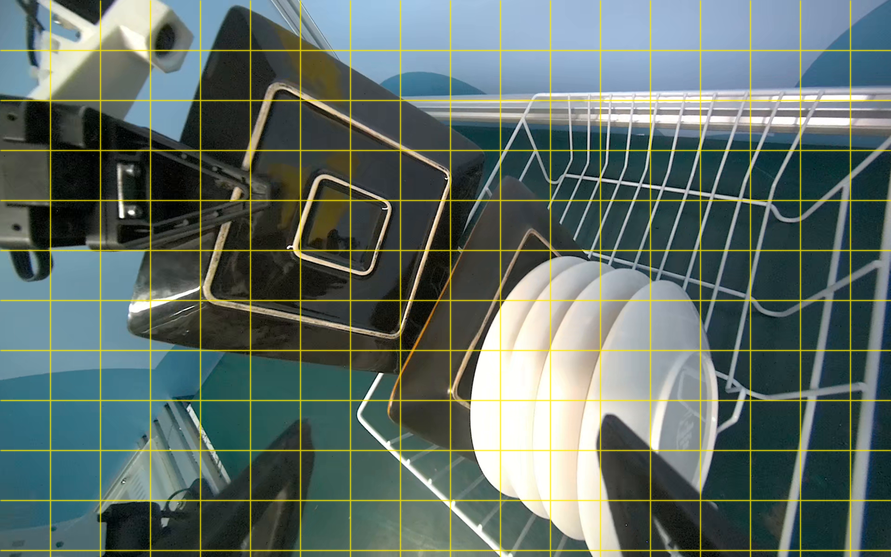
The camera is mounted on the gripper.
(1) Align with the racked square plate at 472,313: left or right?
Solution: Right
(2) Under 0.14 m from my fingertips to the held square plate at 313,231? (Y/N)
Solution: N
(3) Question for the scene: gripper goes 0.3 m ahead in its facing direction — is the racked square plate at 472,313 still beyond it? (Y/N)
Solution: N
